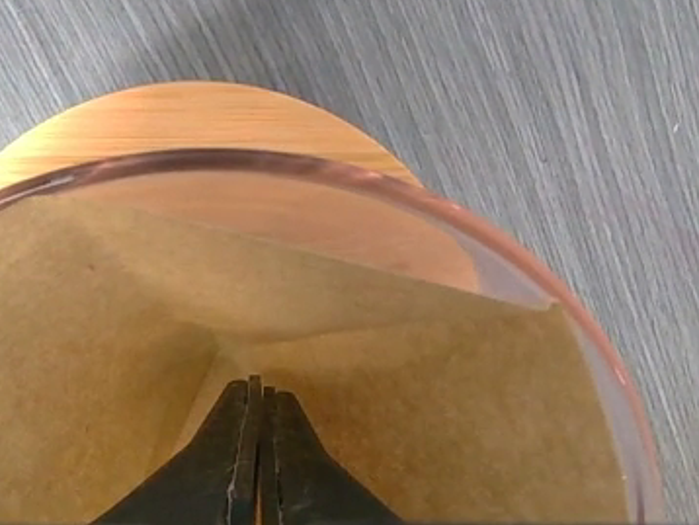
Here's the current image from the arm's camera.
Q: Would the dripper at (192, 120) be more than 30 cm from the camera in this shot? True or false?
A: false
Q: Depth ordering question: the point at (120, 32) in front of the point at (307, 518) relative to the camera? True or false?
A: false
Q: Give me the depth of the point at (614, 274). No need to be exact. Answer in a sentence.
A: Relative to the camera, the point at (614, 274) sits at a depth of 33 cm.
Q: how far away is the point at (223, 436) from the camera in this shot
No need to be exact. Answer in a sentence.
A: The camera is separated from the point at (223, 436) by 11 cm.
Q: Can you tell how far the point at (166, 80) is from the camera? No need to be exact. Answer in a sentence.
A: Relative to the camera, the point at (166, 80) sits at a depth of 27 cm.
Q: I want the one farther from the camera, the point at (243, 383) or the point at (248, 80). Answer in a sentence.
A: As for the point at (243, 383) and the point at (248, 80), the farther away is the point at (248, 80).
